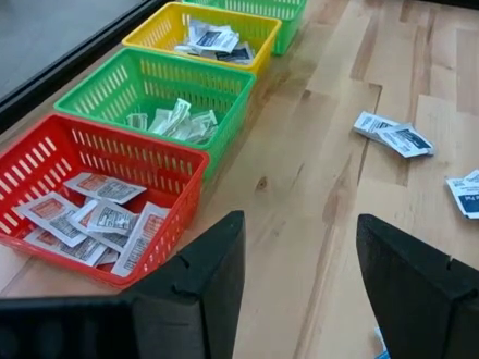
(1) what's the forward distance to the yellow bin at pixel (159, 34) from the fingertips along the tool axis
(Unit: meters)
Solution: About 0.374 m
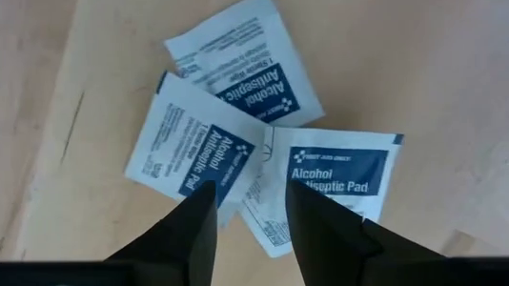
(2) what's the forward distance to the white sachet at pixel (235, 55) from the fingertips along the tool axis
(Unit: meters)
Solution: About 0.020 m
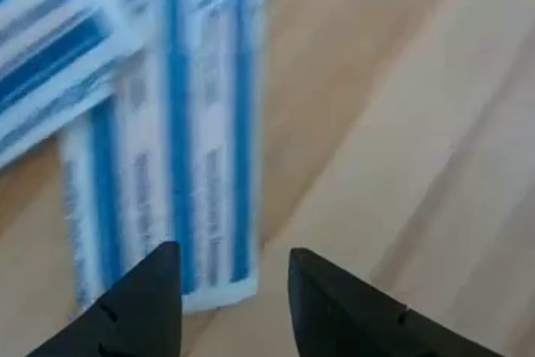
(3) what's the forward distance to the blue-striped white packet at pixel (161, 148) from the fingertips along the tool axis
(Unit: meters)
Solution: About 0.023 m
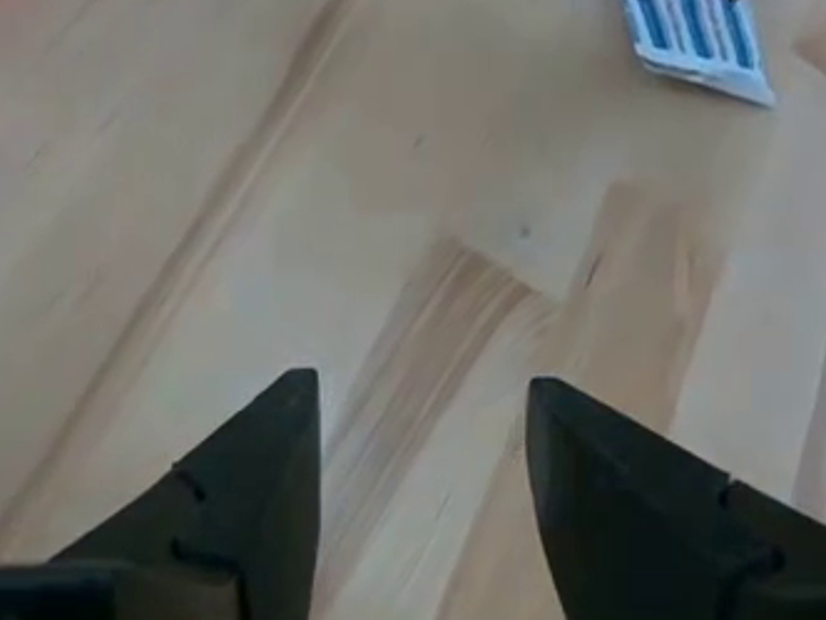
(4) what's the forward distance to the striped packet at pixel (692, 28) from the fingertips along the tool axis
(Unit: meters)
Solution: About 0.193 m
